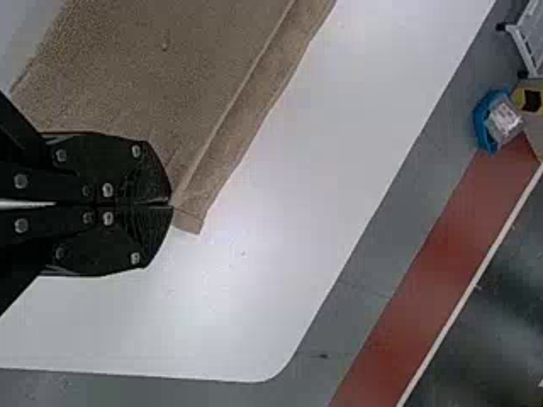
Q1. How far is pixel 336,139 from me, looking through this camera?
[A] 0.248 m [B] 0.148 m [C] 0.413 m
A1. C

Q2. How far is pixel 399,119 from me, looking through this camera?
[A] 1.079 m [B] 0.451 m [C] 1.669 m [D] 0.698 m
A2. B

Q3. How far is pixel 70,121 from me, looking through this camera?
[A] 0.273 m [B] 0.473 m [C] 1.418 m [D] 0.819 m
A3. A

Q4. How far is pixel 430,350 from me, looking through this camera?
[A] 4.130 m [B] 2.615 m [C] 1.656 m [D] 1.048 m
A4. B

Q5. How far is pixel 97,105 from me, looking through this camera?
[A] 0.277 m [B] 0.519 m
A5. A

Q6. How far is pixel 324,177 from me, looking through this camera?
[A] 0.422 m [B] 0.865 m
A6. A

